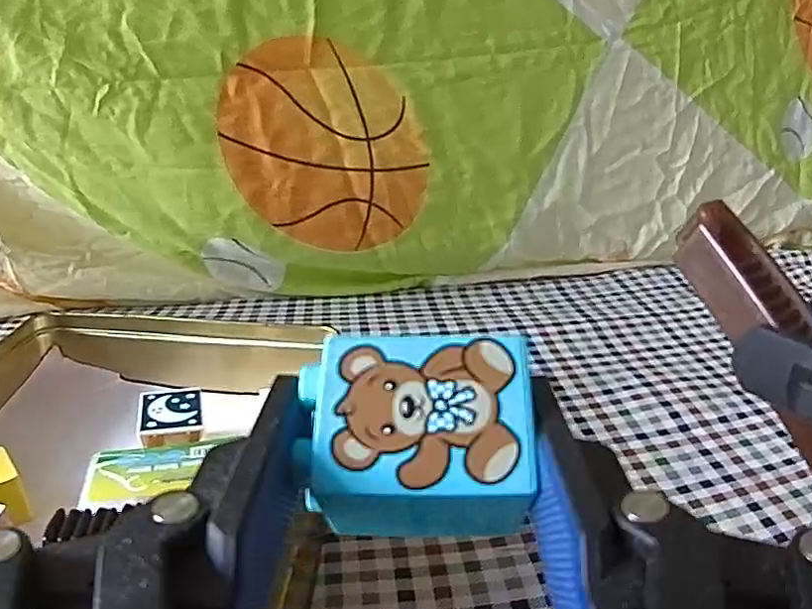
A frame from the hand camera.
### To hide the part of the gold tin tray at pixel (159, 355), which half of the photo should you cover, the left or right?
left

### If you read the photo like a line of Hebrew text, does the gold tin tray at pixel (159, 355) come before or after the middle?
after

